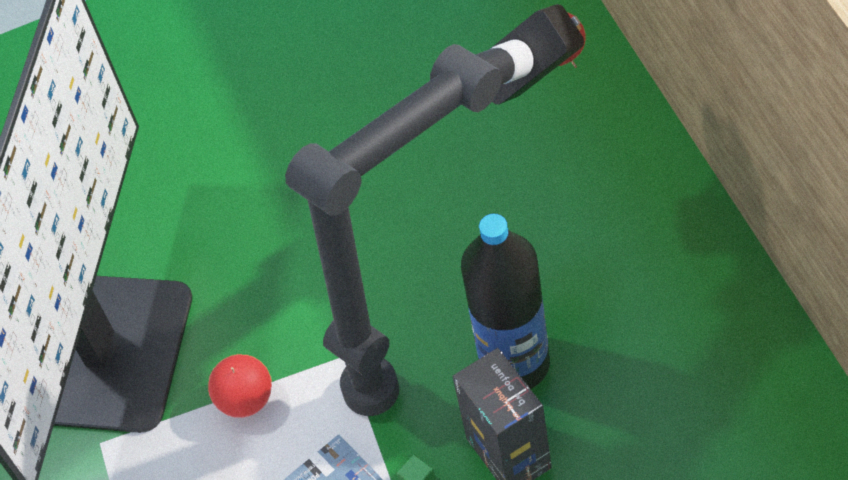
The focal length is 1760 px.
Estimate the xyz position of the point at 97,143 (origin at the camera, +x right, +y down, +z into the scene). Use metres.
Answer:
(-0.400, -0.118, 2.154)

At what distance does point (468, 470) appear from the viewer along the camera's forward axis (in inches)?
83.56

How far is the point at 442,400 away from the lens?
2178 millimetres

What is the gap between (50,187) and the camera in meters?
2.018

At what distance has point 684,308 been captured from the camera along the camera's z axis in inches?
86.92

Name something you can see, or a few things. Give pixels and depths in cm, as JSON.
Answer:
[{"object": "bottle", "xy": [506, 299], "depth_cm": 198.5}]

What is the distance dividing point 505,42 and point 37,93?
0.533 metres

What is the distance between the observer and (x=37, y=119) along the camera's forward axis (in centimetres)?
196.9

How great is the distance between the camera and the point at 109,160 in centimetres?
219.8

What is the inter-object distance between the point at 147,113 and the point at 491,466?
757 millimetres

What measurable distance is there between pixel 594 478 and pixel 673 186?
0.431 meters

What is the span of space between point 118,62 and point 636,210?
790 millimetres

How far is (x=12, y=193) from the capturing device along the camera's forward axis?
191.4cm

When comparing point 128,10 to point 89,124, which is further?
point 128,10

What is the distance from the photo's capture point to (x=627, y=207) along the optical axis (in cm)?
230.0

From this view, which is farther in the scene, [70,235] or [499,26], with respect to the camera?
[499,26]

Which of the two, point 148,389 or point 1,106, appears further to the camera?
point 1,106

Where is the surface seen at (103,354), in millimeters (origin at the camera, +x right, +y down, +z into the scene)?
(-409, 146, 2246)
